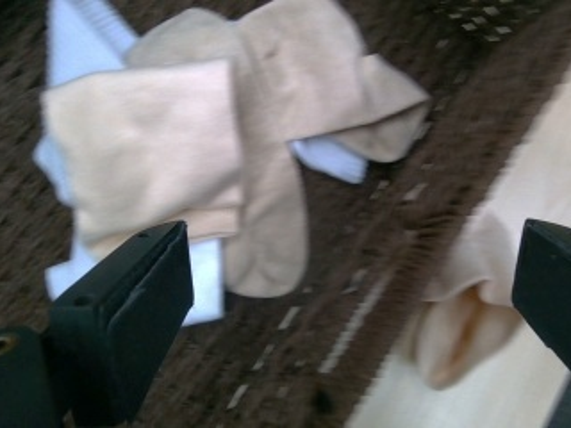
The z-distance from the camera to the beige socks seen at (204, 134) is 0.178 m.
The Euclidean distance from point (238, 318) to the beige socks seen at (204, 134) measures 0.111 m.
The z-distance from the camera to point (88, 380) is 0.065 m.
Looking through the camera, point (479, 75) is about 0.222 m away.
Along the camera's viewing axis, point (188, 218) is 0.204 m out.
In this image, the depth of point (100, 200) is roughly 0.182 m.
